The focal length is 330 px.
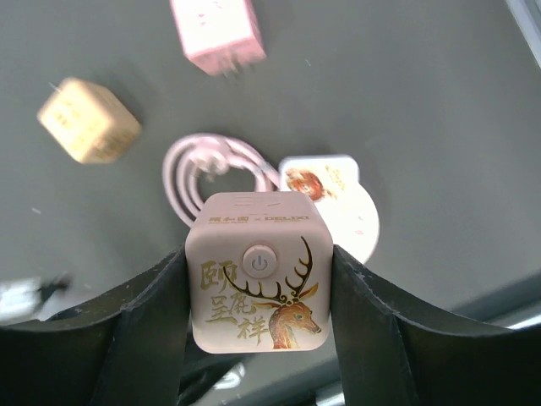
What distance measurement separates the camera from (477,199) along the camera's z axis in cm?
30.6

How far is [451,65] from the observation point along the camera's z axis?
0.295 metres

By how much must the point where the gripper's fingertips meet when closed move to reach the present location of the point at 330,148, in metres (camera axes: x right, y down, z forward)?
(0.062, -0.076, 0.172)

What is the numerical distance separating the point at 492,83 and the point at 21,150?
0.492 m

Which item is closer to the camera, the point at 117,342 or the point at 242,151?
the point at 117,342

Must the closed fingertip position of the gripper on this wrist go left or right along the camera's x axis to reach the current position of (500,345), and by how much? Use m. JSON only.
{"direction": "right", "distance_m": 0.034}

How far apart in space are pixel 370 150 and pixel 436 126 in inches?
2.46

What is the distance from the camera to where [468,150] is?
0.991 feet

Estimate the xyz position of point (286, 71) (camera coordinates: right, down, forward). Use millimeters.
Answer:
(15, -129, 318)

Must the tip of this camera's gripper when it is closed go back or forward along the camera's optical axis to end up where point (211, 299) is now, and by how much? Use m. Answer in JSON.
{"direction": "back", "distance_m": 0.026}

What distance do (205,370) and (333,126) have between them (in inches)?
9.59

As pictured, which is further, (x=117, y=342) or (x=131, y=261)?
(x=131, y=261)

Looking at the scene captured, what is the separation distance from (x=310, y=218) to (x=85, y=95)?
0.881ft

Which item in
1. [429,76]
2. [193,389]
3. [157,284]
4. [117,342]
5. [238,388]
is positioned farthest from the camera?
[238,388]

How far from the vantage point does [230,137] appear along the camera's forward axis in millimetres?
335

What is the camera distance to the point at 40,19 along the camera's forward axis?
350 mm

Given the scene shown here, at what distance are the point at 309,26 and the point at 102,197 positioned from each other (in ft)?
0.921

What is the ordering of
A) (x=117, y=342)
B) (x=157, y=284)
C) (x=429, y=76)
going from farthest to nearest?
(x=429, y=76), (x=157, y=284), (x=117, y=342)

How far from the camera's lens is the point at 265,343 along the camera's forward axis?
0.426 ft

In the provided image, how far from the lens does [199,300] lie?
123 mm

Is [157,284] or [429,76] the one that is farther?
[429,76]

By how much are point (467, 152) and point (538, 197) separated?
2.95 inches

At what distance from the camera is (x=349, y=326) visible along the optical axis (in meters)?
0.108

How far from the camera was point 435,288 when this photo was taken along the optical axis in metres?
0.323

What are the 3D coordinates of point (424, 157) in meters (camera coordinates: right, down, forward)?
(0.145, -0.045, 0.309)

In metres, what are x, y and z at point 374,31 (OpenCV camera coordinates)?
(0.095, -0.160, 0.301)

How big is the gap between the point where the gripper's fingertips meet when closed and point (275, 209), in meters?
0.023
